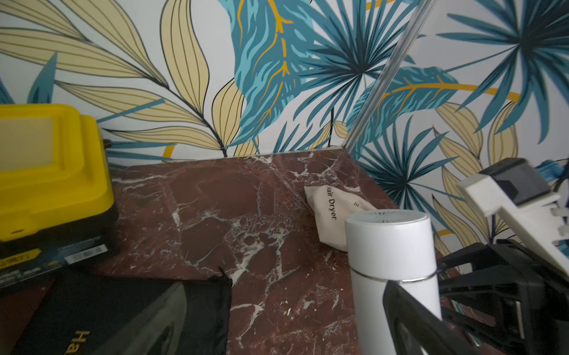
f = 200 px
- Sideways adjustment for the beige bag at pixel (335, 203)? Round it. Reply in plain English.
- Should be 12 cm to the right.
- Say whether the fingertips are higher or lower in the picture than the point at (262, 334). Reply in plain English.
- In the picture, the fingertips appear higher than the point at (262, 334).
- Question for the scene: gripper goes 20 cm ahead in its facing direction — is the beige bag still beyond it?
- Yes
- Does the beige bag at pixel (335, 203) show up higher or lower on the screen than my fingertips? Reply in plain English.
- In the 2D image, the beige bag at pixel (335, 203) appears higher than the fingertips.
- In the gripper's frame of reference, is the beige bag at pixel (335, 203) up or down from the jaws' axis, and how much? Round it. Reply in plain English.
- Go 18 cm down.
